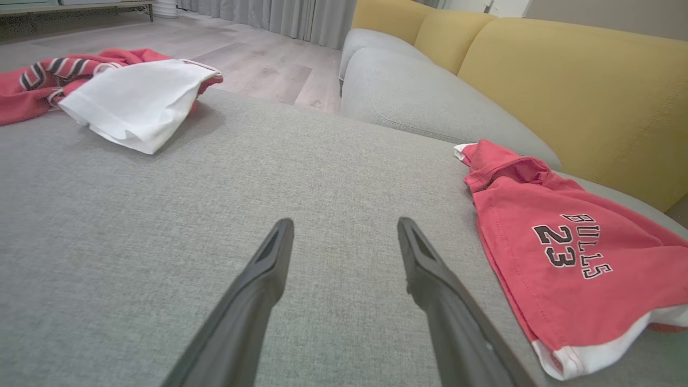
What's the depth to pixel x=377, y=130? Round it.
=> 0.39 meters.
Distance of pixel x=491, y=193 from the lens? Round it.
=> 0.23 meters.
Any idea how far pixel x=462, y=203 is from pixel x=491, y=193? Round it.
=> 0.04 meters.
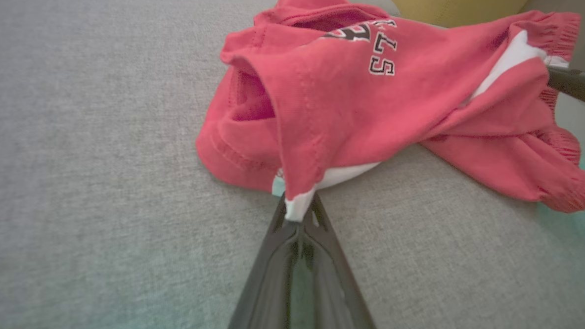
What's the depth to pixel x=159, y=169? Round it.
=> 0.10 meters.
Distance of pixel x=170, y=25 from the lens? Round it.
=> 0.17 meters.
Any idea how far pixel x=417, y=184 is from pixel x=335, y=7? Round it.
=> 0.12 meters.
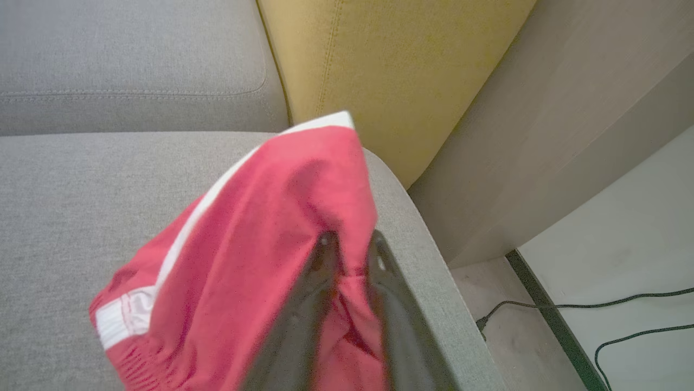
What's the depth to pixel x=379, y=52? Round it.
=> 0.34 meters.
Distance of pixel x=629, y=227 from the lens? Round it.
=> 0.54 meters.
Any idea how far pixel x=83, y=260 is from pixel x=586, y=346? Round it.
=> 0.97 meters.
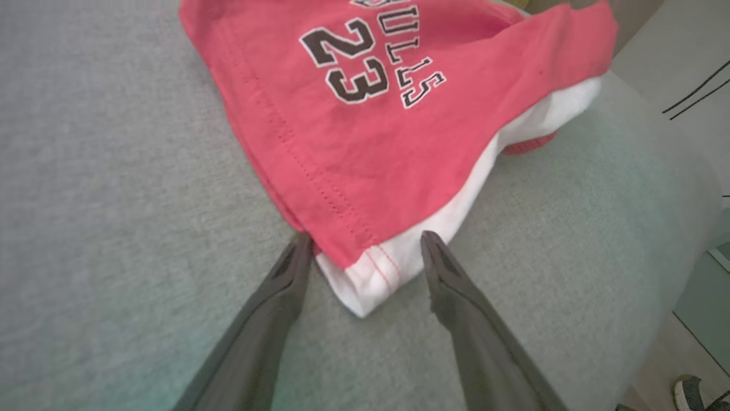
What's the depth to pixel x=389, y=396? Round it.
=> 0.09 meters.
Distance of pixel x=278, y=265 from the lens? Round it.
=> 0.09 meters.
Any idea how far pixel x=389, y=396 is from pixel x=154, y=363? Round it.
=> 0.07 meters.
